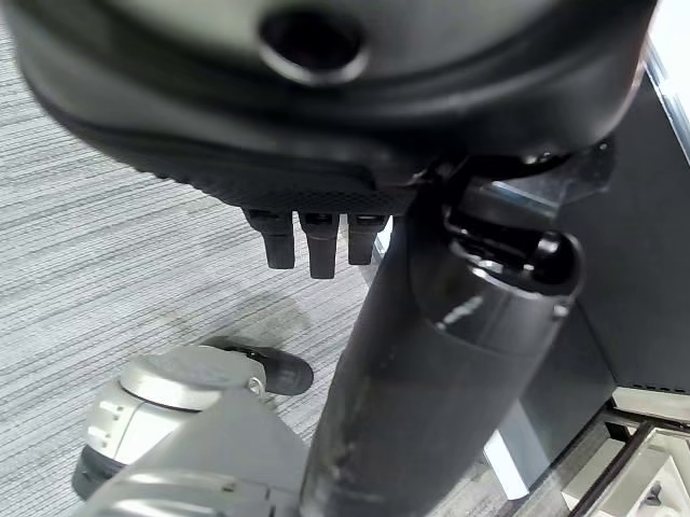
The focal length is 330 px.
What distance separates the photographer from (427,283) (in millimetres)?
68

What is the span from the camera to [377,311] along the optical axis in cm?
7.9

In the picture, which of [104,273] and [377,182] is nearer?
[377,182]

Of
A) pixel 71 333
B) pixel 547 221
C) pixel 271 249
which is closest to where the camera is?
pixel 547 221

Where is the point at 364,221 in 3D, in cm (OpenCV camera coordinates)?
(0.2, -1.7, 11.3)

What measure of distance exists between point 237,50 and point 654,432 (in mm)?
936

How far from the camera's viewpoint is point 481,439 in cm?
7.9

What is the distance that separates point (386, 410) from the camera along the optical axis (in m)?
0.079

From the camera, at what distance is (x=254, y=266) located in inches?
23.85

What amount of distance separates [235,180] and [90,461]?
27.4cm

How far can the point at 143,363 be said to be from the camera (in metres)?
0.248

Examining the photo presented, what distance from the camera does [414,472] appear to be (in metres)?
0.081

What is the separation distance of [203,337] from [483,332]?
58.6 centimetres

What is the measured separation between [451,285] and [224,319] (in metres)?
0.579

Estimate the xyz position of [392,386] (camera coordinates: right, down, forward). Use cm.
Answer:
(0.8, 2.7, 7.6)

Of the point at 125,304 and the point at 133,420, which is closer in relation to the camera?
the point at 133,420

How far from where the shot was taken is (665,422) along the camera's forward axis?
2.100 ft

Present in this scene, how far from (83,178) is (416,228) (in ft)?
2.209

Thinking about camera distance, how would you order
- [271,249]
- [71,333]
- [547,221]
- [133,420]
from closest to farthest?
[547,221] → [271,249] → [133,420] → [71,333]

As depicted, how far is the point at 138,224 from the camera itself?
1.816 feet

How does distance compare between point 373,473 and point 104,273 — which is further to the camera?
point 104,273

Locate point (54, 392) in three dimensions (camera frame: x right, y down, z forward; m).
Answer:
(-0.459, 0.183, 0.490)

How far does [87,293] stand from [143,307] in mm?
81
